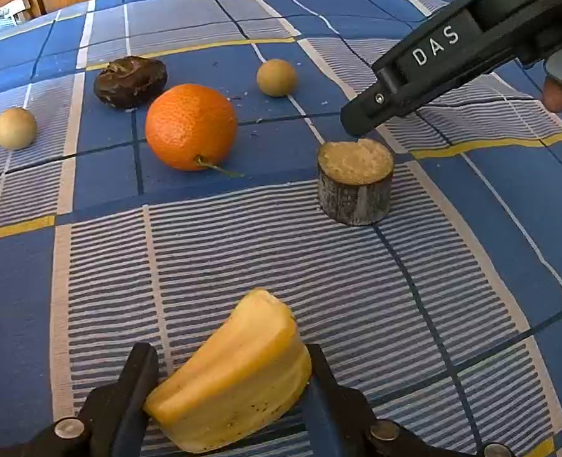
What's the depth to the dark-skinned cut fruit stump at pixel 356,181 in centimeters? Digits only. 15.2
What's the depth to the yellow fruit wedge at pixel 235,379 in centimeters? Digits only. 8.7
What's the depth to the surface at 35,143 in centimeters? Digits only. 19.4
